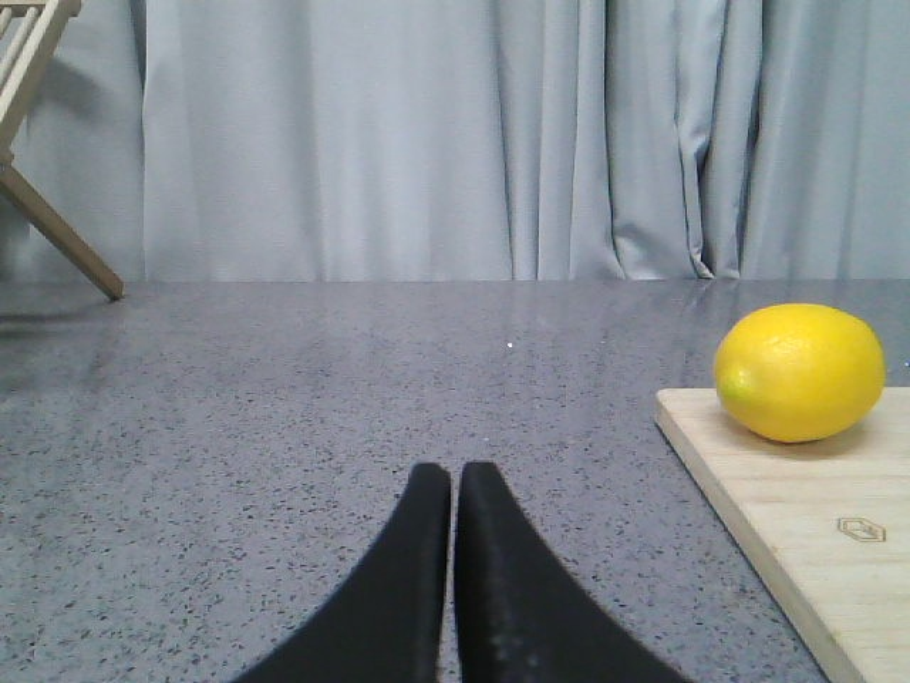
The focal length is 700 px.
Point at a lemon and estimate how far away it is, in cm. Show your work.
Pixel: (798, 372)
Edge pixels: (800, 303), (800, 443)
Apparent size = 443 - 303 = 140 px
Physical size ≈ 6.7 cm
Depth = focal length · physical size / apparent size = 700 · 6.7 / 140 = 33.5 cm
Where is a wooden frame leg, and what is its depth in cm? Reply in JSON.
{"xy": [60, 234], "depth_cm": 56.3}
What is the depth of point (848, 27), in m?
0.687
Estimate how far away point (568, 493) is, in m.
0.332
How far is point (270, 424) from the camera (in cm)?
40.4
